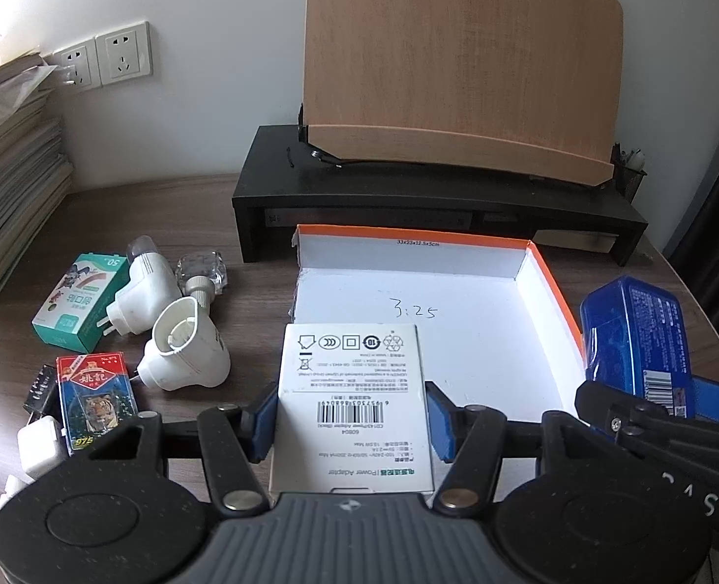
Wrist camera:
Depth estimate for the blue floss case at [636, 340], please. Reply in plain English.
In camera coordinates, the blue floss case at [636, 340] has a depth of 12.5cm.
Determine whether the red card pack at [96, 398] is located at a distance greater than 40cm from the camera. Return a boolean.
False
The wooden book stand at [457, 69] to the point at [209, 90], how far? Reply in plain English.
A straight line from the wooden book stand at [457, 69] to the point at [209, 90] would be 32.3cm long.
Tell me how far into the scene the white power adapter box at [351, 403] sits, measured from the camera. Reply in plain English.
As far as I can tell, the white power adapter box at [351, 403] is 13.2cm from the camera.
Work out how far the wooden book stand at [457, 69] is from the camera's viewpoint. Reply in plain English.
The camera is separated from the wooden book stand at [457, 69] by 32.3cm.
